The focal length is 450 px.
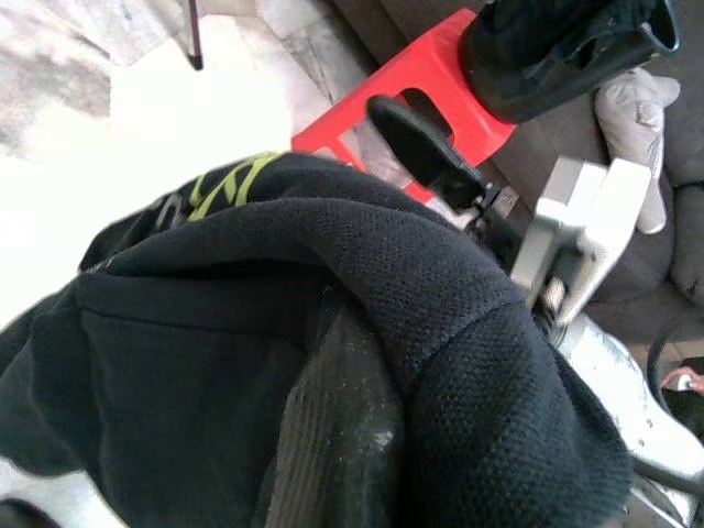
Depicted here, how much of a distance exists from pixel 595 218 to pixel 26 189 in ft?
2.778

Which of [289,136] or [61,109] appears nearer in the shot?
[61,109]

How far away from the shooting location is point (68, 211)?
0.752 m

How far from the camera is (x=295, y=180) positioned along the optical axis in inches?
4.30

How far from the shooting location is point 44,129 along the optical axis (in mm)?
759

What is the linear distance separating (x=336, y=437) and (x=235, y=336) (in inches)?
2.47

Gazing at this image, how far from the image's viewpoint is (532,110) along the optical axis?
2.647ft

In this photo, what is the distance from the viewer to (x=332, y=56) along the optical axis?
4.026 ft

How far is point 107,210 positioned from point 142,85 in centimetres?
27.7

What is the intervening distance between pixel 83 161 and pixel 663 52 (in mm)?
972

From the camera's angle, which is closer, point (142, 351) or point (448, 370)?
point (448, 370)

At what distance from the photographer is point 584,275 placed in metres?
0.165

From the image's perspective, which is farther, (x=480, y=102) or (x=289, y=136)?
(x=289, y=136)

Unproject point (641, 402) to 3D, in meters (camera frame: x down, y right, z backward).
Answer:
(0.068, 0.140, -0.221)

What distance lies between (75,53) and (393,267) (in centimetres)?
100.2

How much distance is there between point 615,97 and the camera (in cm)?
107.2

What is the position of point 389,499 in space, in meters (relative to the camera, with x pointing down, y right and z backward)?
(0.027, 0.004, -0.051)

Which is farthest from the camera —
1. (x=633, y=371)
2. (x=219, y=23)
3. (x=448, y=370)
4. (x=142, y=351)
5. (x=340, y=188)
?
(x=219, y=23)

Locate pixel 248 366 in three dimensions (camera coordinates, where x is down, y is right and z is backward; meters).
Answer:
(0.025, -0.026, -0.108)

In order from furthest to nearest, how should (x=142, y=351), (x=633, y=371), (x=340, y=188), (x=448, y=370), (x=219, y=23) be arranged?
(x=219, y=23) → (x=633, y=371) → (x=142, y=351) → (x=340, y=188) → (x=448, y=370)

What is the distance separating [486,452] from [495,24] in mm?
805

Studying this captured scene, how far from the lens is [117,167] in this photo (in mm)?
816

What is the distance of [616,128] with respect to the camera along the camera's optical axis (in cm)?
106.4
